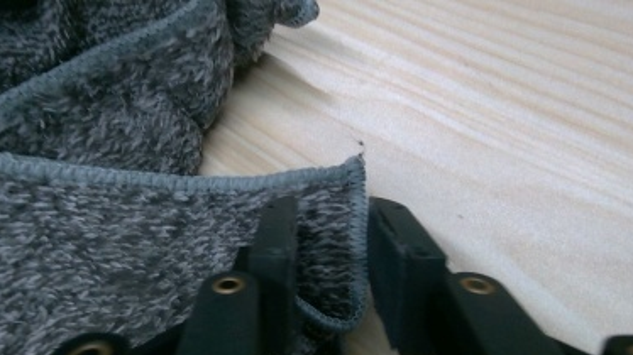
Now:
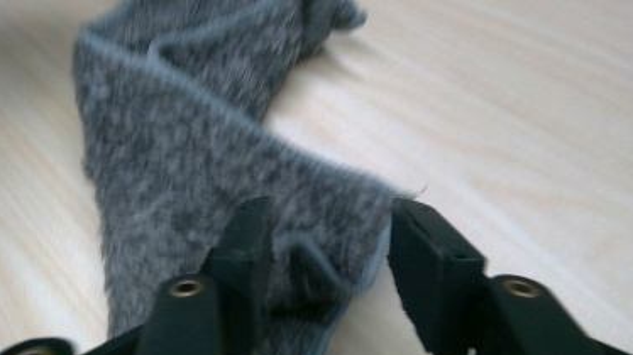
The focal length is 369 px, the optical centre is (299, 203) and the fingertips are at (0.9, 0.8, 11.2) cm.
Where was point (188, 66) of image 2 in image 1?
[75, 121]
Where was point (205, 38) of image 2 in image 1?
[91, 70]
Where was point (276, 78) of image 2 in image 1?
[207, 114]
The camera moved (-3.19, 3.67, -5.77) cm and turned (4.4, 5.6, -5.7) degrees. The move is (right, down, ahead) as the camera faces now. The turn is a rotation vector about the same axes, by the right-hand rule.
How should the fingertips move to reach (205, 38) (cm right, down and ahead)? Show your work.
Match in image 1: (91, 70)
Lens distortion: small
With the camera's turn undone = (91, 70) rotated by (-4.4, -5.6, 5.7) degrees = (61, 72)
Disparity in x = 61 - 205 = -144 px
Pixels from centre = 61 - 299 = -238 px
Depth = (focal length * move right - pixels from centre * move ahead) / disparity = (369 * (-3.19) - (-238) * (-5.77)) / (-144) = (-1177.11 - 1373.26) / (-144) = -2550.37 / (-144) = 17.7 cm
Right of the camera = (x - centre x) * depth / focal length = (205 - 299) * 17.7 / 369 = -4.5 cm
Down from the camera = (y - centre y) * depth / focal length = (38 - 203) * 17.7 / 369 = -7.9 cm
From the fingertips = (right, down, depth) - fingertips = (-4.5, -7.9, 17.7) - (0.9, 0.8, 11.2) = (-5.4, -8.7, 6.5) cm
Is that point where the fingertips would close? no
